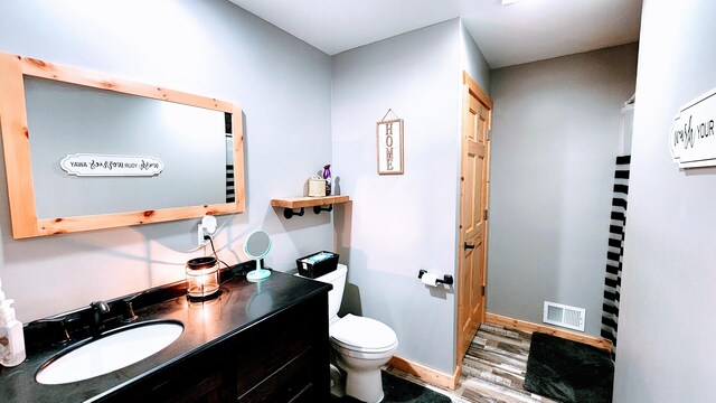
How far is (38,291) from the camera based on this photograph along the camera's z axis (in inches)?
41.3

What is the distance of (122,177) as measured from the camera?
123 centimetres

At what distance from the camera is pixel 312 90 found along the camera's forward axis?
7.16 feet

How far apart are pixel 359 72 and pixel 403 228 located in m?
1.24

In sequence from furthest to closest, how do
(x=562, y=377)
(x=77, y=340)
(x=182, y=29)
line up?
(x=562, y=377) → (x=182, y=29) → (x=77, y=340)

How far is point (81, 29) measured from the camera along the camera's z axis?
1121mm

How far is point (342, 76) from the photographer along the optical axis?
2305 mm

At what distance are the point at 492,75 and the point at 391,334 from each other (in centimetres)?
244

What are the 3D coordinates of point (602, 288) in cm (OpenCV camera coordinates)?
(200, 71, 237)

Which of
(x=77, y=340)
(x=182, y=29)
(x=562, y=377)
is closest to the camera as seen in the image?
(x=77, y=340)

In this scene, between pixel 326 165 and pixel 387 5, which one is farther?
pixel 326 165

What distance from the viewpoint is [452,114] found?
1856 millimetres

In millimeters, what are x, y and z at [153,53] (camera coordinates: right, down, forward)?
(-935, -679, 1323)

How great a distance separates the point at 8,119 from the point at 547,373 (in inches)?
125

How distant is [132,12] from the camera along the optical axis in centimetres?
125

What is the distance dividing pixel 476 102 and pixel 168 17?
2011 mm

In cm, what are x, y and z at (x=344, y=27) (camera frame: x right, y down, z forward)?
(-9, -116, 192)

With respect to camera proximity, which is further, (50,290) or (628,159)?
(628,159)

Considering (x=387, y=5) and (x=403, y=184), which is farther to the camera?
(x=403, y=184)

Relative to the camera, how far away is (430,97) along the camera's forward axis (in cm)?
193

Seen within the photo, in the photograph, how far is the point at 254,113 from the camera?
177 centimetres

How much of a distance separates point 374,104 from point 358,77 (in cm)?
26

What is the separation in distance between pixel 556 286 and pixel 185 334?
2.83m
